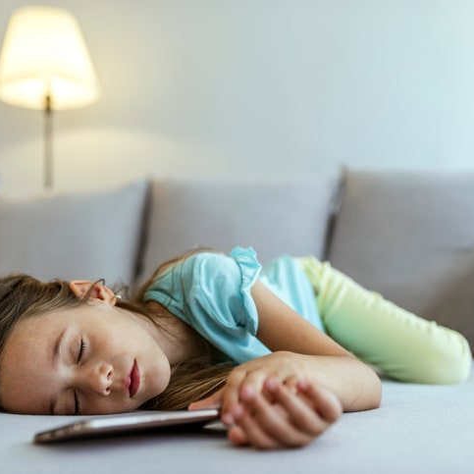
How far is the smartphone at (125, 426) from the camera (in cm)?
67.1
